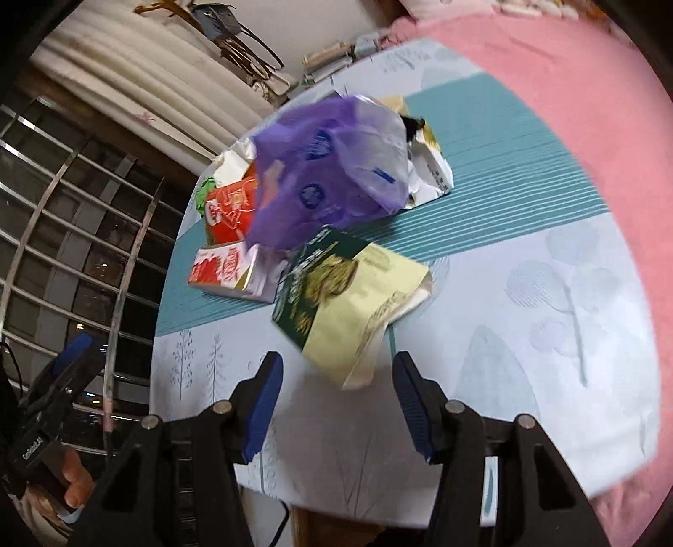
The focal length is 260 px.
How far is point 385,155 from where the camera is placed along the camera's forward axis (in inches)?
4.94

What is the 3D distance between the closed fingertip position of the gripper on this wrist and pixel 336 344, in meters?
0.012

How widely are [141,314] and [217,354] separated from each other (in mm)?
544

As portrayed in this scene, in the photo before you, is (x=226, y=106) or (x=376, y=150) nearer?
(x=376, y=150)

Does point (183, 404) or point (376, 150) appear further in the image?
point (183, 404)

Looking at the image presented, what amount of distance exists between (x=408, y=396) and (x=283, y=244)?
17.1cm

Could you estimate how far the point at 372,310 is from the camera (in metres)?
0.127

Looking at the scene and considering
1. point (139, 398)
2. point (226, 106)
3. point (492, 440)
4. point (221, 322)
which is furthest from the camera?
point (226, 106)

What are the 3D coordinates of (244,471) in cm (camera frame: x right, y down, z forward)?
(-9.1, 17.7, 19.2)

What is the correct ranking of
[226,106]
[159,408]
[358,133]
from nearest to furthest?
[358,133] → [159,408] → [226,106]

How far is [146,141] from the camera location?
0.569 meters

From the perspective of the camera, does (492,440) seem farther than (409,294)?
No

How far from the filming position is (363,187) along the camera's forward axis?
0.145 m

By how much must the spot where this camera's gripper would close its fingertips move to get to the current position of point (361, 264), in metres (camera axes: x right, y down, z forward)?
(0.013, -0.051, 0.022)

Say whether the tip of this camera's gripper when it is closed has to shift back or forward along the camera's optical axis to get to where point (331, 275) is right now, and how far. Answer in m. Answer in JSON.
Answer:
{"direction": "forward", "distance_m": 0.025}

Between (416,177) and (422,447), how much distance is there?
0.587 feet

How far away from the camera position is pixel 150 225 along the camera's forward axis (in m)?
0.661

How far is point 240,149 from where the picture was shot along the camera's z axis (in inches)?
12.60

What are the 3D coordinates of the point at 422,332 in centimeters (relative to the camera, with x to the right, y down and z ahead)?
(5.3, 2.7, 15.5)

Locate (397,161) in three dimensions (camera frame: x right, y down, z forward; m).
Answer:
(0.033, -0.071, 0.128)

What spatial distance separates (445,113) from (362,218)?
0.528 feet

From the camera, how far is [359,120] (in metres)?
0.115

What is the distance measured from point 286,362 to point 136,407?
657 millimetres

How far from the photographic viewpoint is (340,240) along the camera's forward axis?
0.175m

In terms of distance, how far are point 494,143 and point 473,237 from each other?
9.9cm

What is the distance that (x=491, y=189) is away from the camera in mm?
155

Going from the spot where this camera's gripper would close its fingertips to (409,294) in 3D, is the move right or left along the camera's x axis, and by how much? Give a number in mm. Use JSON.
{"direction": "right", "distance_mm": 36}
